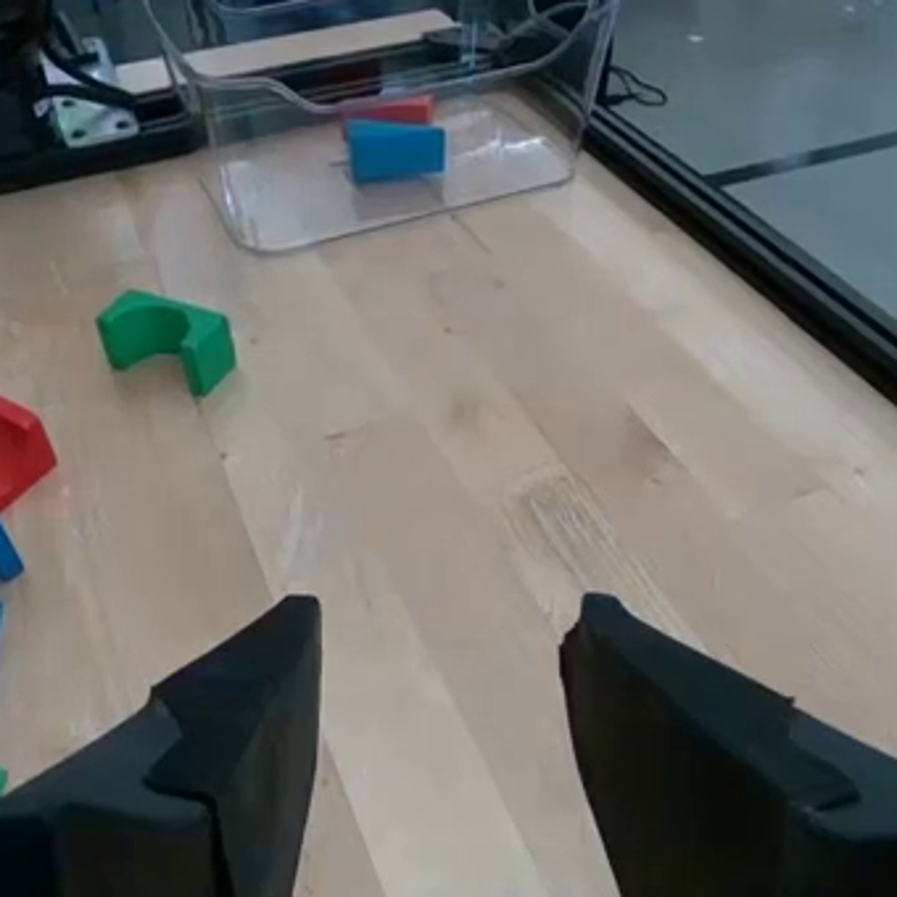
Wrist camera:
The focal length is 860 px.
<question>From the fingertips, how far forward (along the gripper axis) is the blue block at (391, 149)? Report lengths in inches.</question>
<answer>It's 17 inches.</answer>
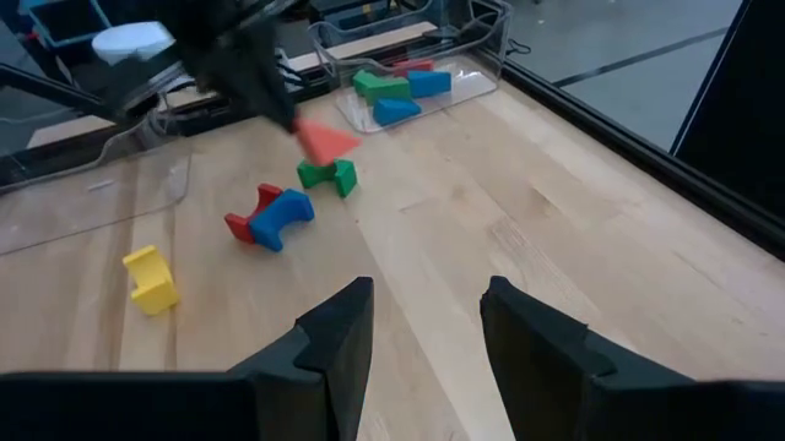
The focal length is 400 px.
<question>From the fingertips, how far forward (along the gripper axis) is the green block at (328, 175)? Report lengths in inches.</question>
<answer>It's 14 inches.</answer>
